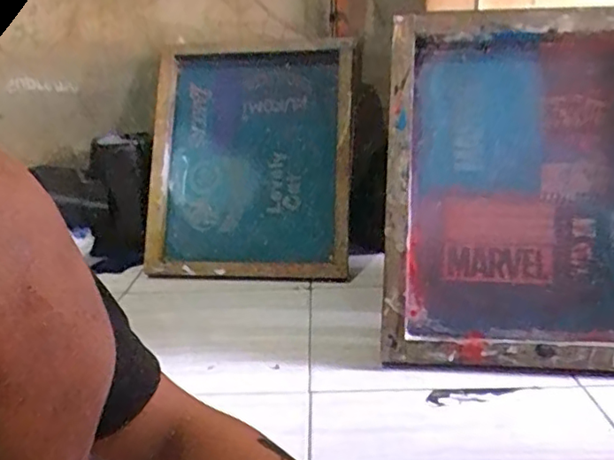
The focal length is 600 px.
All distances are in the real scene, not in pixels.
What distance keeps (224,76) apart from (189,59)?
0.101 meters

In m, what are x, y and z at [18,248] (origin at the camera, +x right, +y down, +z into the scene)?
(-0.077, 0.005, 0.158)

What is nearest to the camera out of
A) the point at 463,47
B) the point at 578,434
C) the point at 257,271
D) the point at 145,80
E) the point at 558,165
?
the point at 578,434

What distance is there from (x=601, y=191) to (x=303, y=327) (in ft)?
1.776

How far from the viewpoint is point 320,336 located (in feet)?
3.513

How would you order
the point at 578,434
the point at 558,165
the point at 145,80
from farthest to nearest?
the point at 145,80 → the point at 558,165 → the point at 578,434

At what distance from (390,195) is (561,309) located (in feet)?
1.042

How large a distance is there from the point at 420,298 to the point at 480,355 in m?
0.127

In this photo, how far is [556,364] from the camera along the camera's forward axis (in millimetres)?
893

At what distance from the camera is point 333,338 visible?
1056 mm

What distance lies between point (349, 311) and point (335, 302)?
56 millimetres

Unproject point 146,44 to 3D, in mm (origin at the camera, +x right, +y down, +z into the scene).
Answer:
(-383, -443, 1421)

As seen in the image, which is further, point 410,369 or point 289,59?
point 289,59

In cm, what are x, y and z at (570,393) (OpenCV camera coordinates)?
(37.9, 23.5, 85.6)

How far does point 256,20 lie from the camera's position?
4.669ft

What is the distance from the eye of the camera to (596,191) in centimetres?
91.3

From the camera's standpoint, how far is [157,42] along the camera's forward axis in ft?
4.647

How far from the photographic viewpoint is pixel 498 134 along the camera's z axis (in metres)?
0.923

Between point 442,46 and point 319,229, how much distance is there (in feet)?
1.540

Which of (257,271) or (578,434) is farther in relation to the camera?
(257,271)

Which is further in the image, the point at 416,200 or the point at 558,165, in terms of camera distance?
the point at 416,200

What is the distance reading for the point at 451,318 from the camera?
3.118 feet

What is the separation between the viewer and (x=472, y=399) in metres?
0.840
